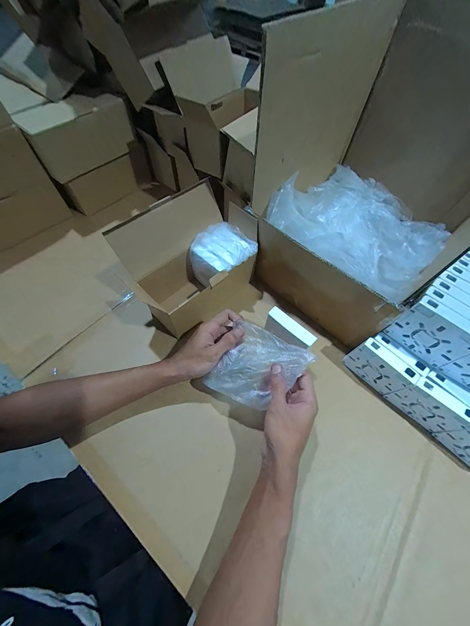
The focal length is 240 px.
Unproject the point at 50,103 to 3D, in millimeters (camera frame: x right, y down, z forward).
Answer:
(-382, -434, 495)

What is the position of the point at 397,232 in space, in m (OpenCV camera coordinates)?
(0.310, -0.153, 0.456)

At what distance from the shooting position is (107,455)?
357mm

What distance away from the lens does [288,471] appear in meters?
0.290

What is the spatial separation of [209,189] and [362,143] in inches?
13.47

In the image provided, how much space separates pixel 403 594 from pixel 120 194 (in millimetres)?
906

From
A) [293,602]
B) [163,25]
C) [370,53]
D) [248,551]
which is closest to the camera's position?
[248,551]

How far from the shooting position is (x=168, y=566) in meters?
0.299

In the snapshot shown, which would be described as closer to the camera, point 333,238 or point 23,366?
point 333,238

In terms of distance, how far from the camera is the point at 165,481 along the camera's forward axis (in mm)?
345

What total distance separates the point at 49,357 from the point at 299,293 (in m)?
0.474

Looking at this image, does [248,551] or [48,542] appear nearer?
[248,551]

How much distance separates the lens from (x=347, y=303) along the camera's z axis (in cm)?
39.7

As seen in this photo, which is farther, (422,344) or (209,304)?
(209,304)

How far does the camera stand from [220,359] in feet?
1.213

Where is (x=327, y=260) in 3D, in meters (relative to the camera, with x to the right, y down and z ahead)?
(0.144, -0.082, 0.374)

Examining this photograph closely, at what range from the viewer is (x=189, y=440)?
37.4 centimetres

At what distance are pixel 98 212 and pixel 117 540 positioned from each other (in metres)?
0.678

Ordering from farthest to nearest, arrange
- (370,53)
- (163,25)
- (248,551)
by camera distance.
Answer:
1. (163,25)
2. (370,53)
3. (248,551)

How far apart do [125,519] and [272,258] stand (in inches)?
18.29

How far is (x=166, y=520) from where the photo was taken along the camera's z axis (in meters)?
0.323

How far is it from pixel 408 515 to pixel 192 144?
80.9 centimetres

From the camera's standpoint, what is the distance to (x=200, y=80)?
1.986ft
